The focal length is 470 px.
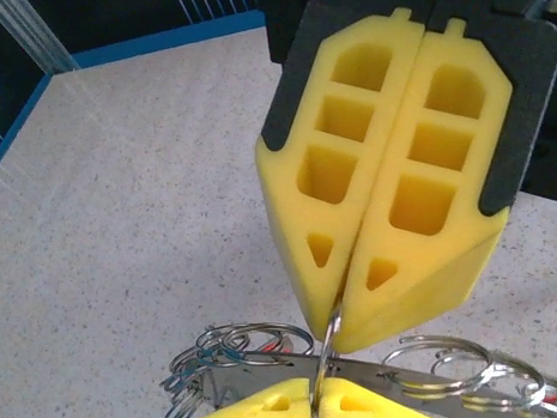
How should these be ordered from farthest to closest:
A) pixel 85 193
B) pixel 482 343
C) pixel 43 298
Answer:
1. pixel 85 193
2. pixel 43 298
3. pixel 482 343

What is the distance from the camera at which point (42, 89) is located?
77.4cm

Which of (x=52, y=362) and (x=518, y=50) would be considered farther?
(x=52, y=362)

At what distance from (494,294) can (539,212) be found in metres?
0.078

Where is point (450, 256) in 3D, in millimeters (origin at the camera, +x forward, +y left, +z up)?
(80, -31, -8)

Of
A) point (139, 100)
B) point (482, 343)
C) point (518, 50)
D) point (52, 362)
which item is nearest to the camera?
point (518, 50)

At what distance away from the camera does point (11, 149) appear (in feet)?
2.188

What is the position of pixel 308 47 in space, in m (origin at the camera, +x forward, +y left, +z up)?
(0.098, -0.006, 0.033)

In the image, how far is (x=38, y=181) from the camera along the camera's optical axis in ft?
1.951

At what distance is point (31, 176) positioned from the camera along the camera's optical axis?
60.7 cm

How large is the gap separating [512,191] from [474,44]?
0.099 feet

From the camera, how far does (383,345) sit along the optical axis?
319 mm

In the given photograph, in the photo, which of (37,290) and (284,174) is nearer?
(284,174)

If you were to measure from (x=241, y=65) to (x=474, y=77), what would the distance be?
0.542 m

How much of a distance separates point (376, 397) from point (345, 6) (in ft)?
0.256

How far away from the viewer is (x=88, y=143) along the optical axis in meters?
0.611

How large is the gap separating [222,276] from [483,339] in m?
0.217

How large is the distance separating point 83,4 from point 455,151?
782mm

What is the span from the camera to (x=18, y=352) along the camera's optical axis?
43.4 cm

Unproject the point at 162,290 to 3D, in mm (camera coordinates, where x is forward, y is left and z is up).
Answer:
(421, 103, -73)

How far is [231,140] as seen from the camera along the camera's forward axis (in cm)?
51.6

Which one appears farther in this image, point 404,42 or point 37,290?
point 37,290

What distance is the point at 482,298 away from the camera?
12.44 inches
